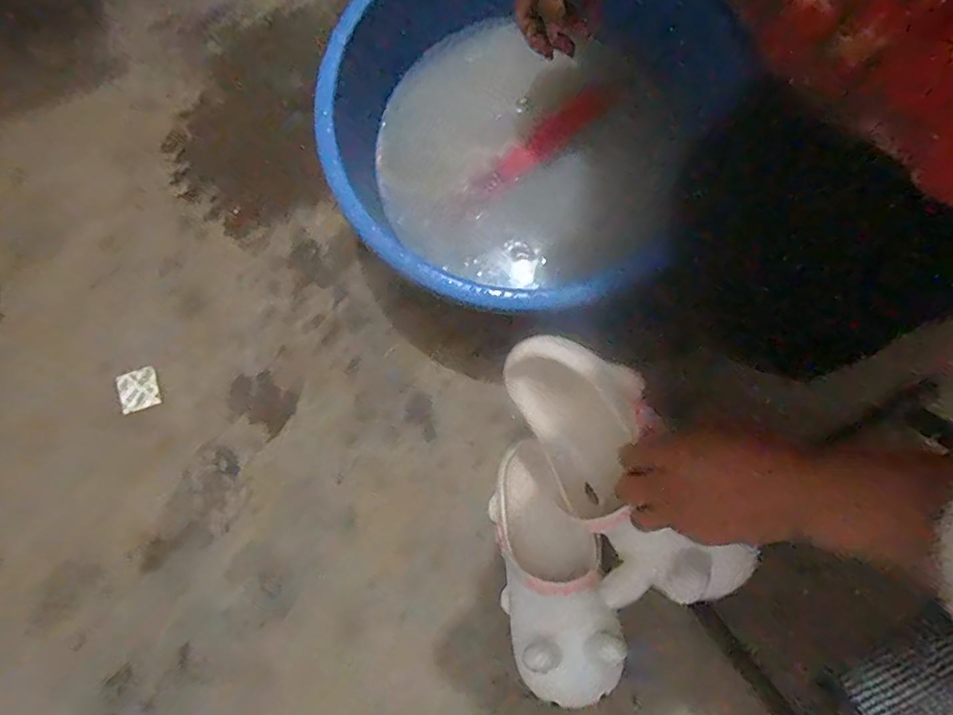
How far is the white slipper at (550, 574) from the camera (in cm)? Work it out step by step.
Edge pixels: (518, 441), (583, 707)
Actual size across the view ≈ 25.5 cm
Size in the image = √((583 − 518)² + (707 − 441)²) = 274 px
Focal length ≈ 530 px
Depth = focal length × actual size / size in the image = 530 × 25.5 / 274 = 49.3 cm
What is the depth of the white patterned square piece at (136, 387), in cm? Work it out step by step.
Edge pixels: (117, 395), (159, 384)
Actual size across the view ≈ 4.8 cm
Size in the image = √((159 − 117)² + (395 − 384)²) = 43 px
Depth = focal length × actual size / size in the image = 530 × 4.8 / 43 = 59.2 cm
